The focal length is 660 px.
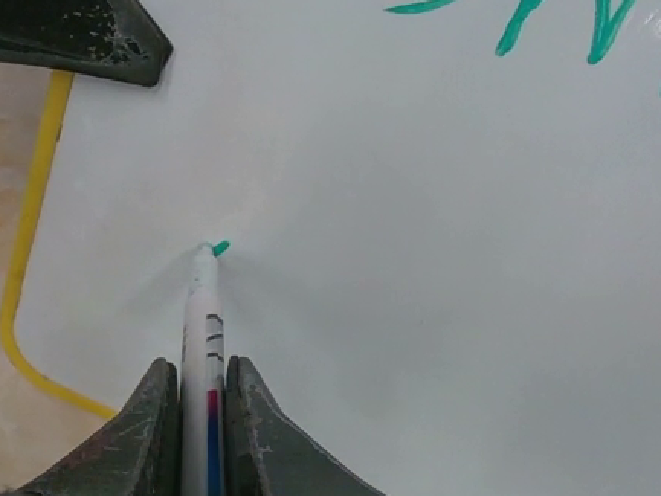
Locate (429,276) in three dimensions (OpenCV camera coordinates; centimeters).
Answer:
(2.8, 0.9, 20.2)

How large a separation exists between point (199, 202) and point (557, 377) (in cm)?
12.3

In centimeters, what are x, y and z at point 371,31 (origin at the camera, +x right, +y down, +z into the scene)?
(0.9, -5.4, 17.0)

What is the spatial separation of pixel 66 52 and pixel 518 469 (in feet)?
0.64

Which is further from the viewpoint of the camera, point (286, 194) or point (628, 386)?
point (628, 386)

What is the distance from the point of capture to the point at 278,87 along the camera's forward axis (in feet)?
0.58

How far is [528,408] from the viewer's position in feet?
0.73

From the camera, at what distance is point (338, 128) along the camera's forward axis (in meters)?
0.18

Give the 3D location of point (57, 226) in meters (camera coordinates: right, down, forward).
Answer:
(-0.090, -0.007, 0.206)

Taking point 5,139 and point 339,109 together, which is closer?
point 339,109

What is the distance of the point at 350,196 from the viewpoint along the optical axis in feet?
0.63

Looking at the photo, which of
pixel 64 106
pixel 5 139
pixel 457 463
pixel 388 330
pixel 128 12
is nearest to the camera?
pixel 128 12

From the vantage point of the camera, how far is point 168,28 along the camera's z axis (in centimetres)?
17.3

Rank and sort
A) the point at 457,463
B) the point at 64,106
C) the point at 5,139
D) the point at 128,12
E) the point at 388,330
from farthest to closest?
the point at 5,139, the point at 457,463, the point at 388,330, the point at 64,106, the point at 128,12

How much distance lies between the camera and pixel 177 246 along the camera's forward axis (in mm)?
206

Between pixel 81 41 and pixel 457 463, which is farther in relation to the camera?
pixel 457 463

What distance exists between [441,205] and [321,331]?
0.188 ft

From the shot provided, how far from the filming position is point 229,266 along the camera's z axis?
207mm

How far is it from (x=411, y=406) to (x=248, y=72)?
12.2 centimetres

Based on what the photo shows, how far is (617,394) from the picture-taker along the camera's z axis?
216mm

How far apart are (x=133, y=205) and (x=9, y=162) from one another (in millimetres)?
118

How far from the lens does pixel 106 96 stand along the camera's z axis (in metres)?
0.18

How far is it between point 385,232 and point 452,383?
0.06 meters
